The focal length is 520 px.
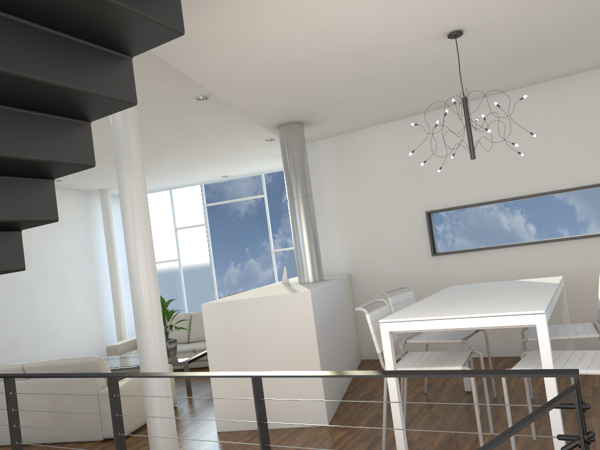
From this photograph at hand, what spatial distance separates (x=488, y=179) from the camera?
14.5ft

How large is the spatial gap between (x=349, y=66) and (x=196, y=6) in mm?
1239

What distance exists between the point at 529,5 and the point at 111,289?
642cm

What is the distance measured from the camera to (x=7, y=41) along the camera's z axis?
1.40 meters

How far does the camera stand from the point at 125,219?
2786 mm

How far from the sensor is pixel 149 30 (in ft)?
5.30

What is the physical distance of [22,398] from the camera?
12.1 feet

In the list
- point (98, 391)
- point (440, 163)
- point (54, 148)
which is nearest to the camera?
point (54, 148)

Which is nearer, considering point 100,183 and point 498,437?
point 498,437

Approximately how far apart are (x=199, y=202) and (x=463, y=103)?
590cm

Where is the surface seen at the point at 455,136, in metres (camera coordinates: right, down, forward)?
(1.36, -0.89, 4.53)

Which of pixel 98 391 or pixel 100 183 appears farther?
pixel 100 183

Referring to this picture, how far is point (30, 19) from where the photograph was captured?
4.78 feet

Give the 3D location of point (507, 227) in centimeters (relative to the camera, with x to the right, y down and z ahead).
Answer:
(177, -9, 444)

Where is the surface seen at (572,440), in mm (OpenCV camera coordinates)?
(650, 481, 1238)

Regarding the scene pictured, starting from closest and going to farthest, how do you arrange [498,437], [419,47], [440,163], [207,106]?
[498,437] → [419,47] → [207,106] → [440,163]

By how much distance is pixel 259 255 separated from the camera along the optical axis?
801 centimetres

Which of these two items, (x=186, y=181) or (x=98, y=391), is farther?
(x=186, y=181)

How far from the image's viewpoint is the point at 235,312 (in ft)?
11.1

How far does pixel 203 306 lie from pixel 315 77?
1664mm

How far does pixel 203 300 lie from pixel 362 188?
4140 millimetres

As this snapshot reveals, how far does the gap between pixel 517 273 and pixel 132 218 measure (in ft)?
10.3

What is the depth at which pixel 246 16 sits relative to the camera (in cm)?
240
